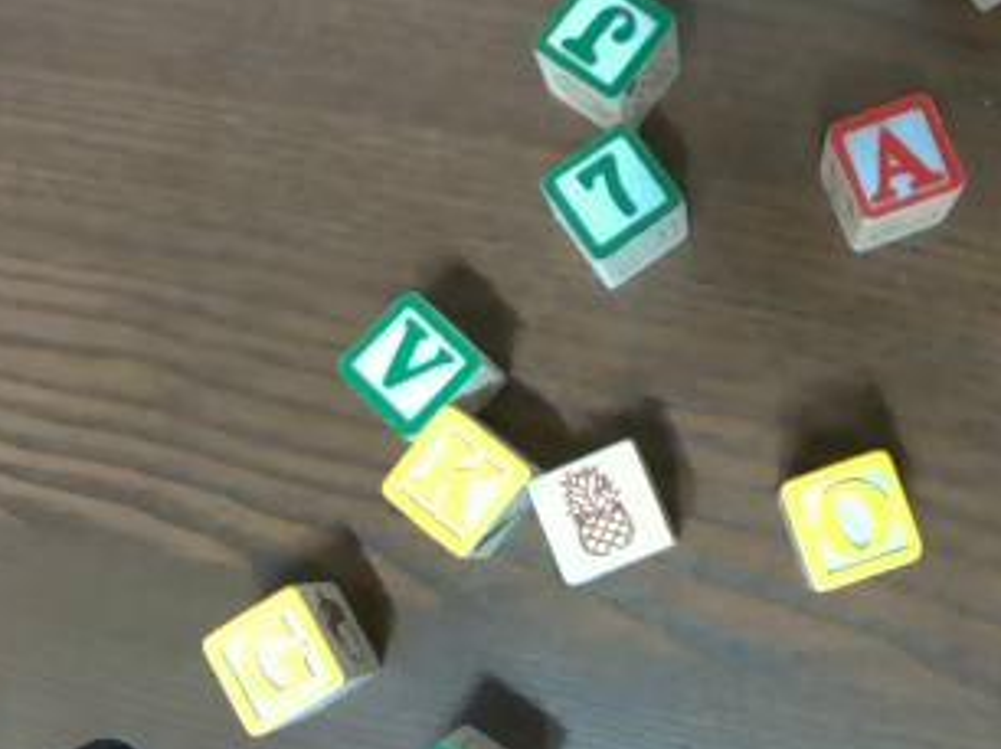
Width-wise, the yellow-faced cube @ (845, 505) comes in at 30 millimetres.
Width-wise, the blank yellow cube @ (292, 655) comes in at 38 millimetres.
